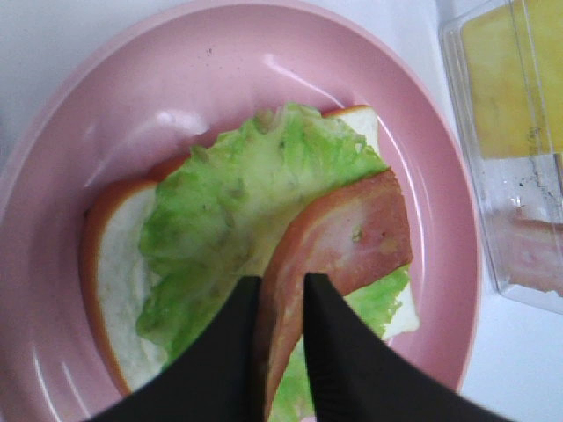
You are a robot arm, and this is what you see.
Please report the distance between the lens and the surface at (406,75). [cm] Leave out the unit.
19.1
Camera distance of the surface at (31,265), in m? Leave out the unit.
0.129
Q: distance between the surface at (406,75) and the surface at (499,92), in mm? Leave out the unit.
81
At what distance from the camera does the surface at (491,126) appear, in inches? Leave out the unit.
9.9
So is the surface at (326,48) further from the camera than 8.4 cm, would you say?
Yep
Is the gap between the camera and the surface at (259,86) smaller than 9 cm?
Nope
